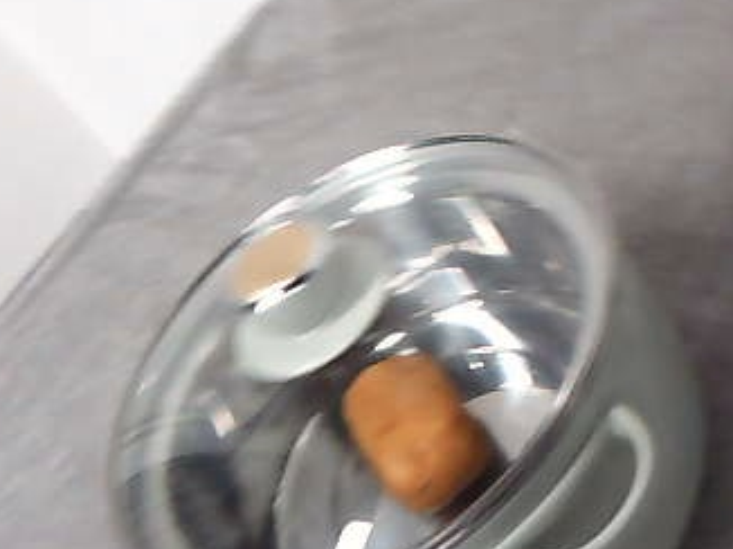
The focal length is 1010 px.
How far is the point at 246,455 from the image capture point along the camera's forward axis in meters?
0.50

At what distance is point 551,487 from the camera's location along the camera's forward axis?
1.135 feet

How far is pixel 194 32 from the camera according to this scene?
128.1 centimetres

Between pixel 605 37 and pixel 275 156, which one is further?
pixel 275 156

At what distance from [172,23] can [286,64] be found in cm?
39.2

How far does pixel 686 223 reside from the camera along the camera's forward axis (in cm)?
56.4

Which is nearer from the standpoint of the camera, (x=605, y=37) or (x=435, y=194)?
(x=435, y=194)

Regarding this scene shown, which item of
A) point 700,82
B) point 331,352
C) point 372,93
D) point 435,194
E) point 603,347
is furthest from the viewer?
point 372,93

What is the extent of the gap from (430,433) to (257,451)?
111 millimetres

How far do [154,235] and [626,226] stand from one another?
43.1 centimetres

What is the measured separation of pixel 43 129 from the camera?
161.5cm

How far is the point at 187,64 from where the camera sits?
1.35m

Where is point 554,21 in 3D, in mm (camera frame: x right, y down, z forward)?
(141, -190, 775)

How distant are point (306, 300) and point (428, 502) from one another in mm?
107

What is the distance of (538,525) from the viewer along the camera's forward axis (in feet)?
1.13

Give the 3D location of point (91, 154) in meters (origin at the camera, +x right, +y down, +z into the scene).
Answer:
(-0.412, -0.178, 1.668)

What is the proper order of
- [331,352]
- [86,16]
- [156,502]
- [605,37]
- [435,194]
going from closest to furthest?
[331,352] → [156,502] → [435,194] → [605,37] → [86,16]

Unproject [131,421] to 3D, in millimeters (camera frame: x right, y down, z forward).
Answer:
(-107, 68, 486)

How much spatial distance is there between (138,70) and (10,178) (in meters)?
0.29

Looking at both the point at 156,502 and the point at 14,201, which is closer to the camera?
the point at 156,502

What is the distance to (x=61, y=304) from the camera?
877mm

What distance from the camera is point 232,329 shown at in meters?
0.51

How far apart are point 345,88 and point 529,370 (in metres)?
0.43
